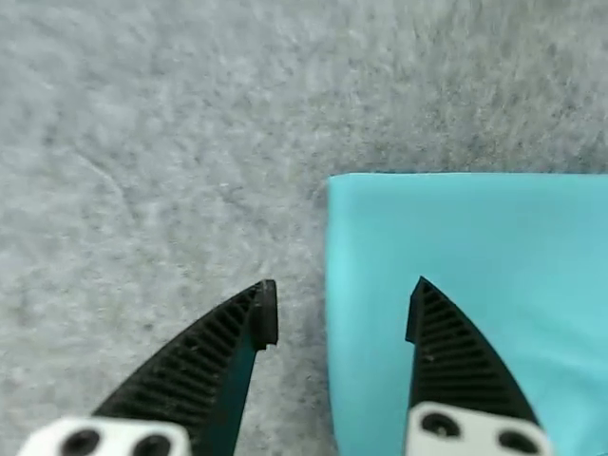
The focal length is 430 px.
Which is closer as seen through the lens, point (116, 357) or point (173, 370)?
point (173, 370)

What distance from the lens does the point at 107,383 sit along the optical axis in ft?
0.633

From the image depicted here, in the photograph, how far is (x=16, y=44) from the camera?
6.27 inches

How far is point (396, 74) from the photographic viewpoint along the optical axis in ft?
0.569

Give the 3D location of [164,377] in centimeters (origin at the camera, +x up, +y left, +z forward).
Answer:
(-3.2, 2.6, 8.9)

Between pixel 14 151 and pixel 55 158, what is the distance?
0.049ft

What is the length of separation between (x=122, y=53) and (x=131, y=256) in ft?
0.261

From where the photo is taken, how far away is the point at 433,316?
10.8 cm

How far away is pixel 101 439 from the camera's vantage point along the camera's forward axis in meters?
0.071

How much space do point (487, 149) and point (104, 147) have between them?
15.7cm

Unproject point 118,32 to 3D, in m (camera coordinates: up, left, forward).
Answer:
(0.071, 0.065, 0.162)

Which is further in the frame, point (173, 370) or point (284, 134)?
point (284, 134)

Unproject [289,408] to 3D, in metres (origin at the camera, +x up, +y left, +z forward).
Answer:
(-0.088, 0.002, 0.206)

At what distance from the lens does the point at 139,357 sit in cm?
19.1

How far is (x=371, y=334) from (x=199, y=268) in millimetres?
79

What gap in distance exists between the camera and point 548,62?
0.587ft

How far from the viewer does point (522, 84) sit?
18.0 centimetres

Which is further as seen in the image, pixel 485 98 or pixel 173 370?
pixel 485 98

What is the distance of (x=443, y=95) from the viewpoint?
0.177 meters

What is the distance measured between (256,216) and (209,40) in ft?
0.231

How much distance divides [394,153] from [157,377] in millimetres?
130
